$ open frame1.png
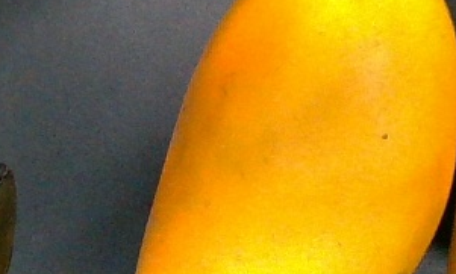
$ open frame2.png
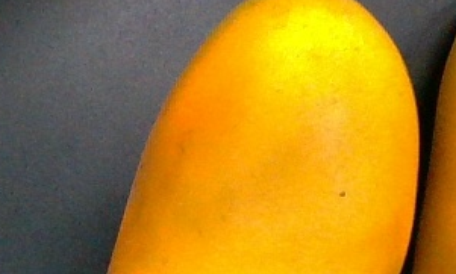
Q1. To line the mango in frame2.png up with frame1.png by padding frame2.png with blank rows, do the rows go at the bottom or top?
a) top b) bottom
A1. b

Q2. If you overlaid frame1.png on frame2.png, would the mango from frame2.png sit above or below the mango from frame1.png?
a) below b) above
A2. a

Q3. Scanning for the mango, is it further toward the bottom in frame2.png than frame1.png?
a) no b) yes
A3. b

